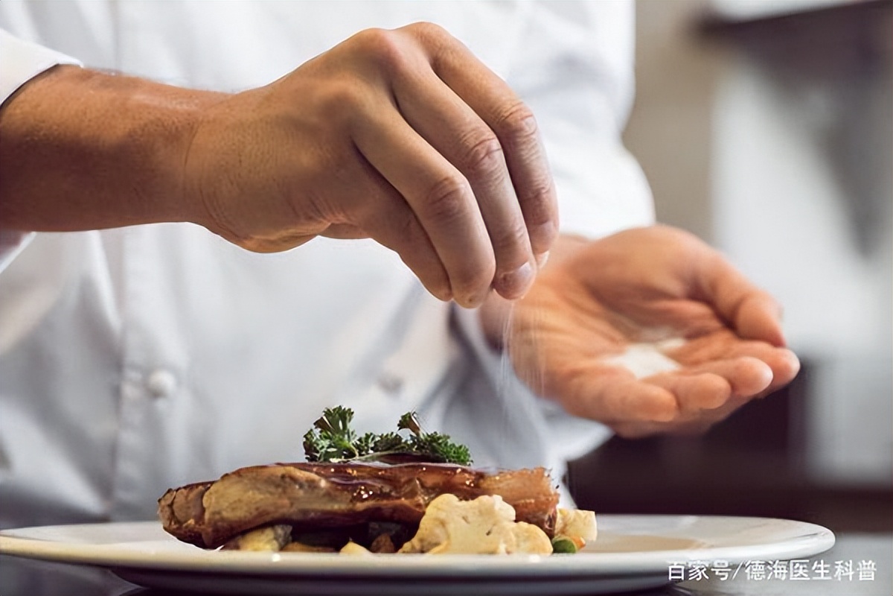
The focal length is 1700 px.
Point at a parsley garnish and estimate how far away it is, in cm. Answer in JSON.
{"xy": [379, 445], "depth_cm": 62.2}
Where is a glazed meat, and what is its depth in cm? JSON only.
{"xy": [340, 498], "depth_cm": 57.6}
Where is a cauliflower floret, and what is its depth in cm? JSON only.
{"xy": [475, 528], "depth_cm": 56.2}
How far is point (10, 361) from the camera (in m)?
0.82
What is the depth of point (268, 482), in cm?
57.4
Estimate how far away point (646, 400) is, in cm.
78.4
